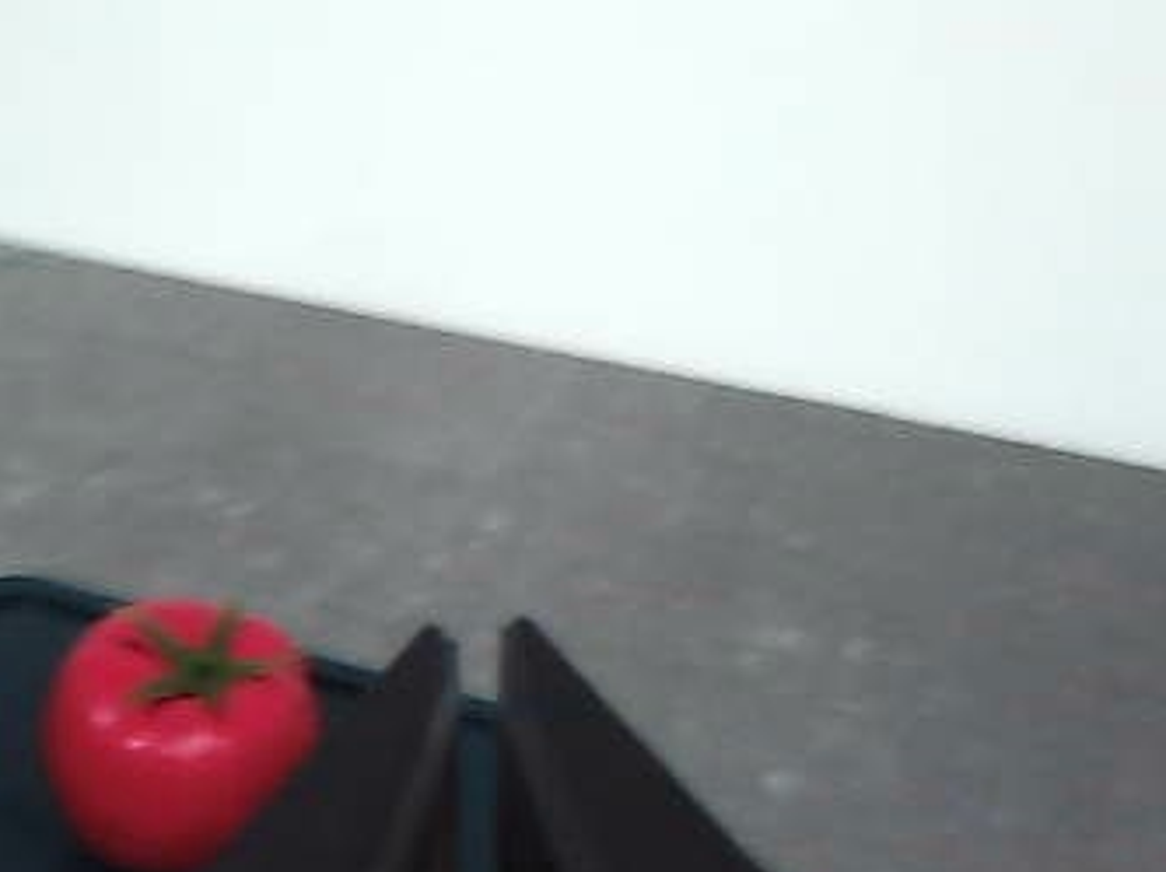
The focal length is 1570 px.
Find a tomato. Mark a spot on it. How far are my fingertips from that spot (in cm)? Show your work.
Where the fingertips would meet: pixel (481, 675), depth ≈ 12.3 cm
Tomato: pixel (180, 705), depth ≈ 45.2 cm
Forward = object depth - fingertip depth = 45.2 - 12.3 = 32.9 cm
Right of the fingertips ≈ -8.3 cm
Down from the fingertips ≈ 8.7 cm
Straight-line distance = √(forward² + right² + down²) = √(32.9² + (-8.3)² + 8.7²) = 35.0 cm
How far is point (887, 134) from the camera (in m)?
0.719
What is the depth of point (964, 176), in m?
0.715
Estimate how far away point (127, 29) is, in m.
0.821
